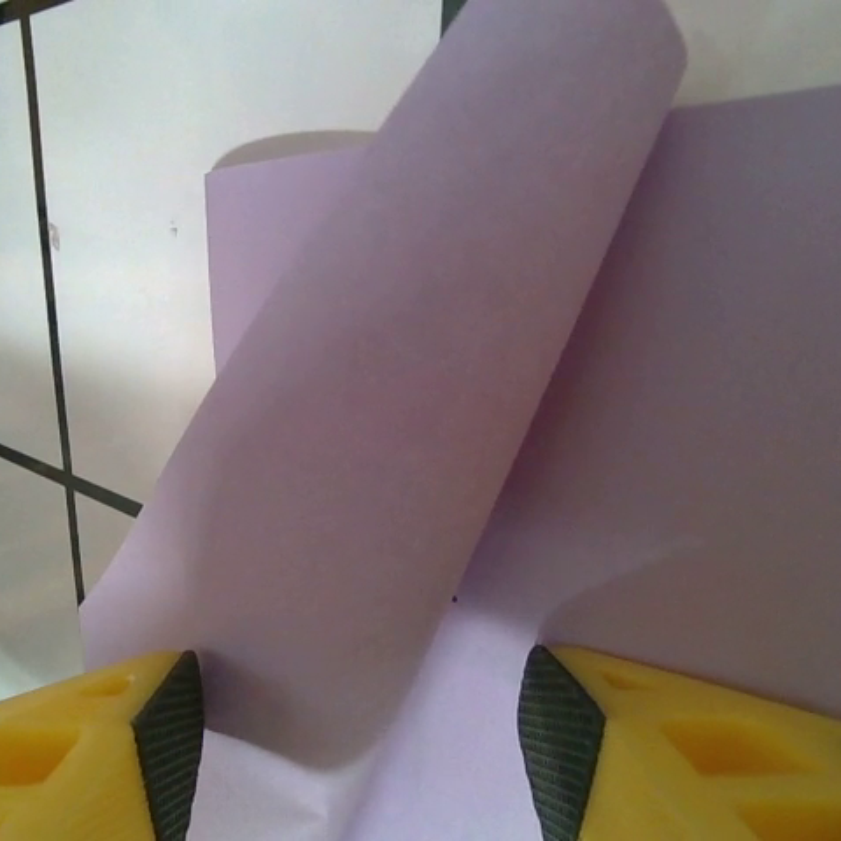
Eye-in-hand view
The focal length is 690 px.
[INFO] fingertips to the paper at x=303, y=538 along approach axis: 2 centimetres
